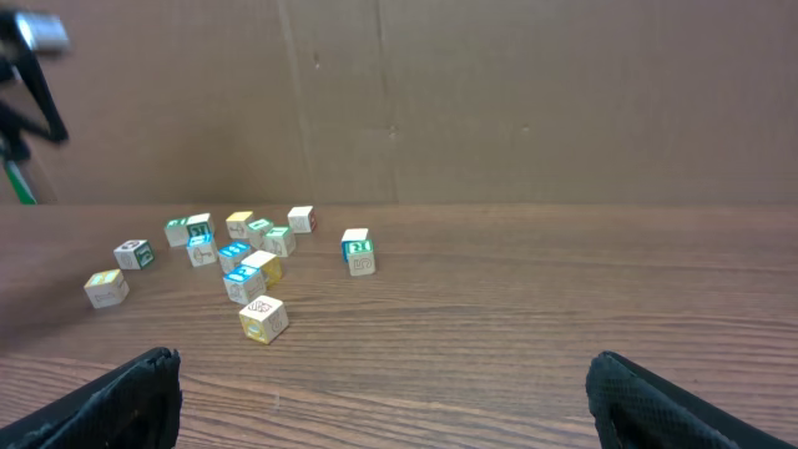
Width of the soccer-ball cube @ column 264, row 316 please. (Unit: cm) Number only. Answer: 4.3
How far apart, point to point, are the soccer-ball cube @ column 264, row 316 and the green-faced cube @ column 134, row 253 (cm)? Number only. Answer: 27.3
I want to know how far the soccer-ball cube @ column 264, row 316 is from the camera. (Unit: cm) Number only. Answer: 37.6
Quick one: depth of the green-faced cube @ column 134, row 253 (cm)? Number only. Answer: 52.8
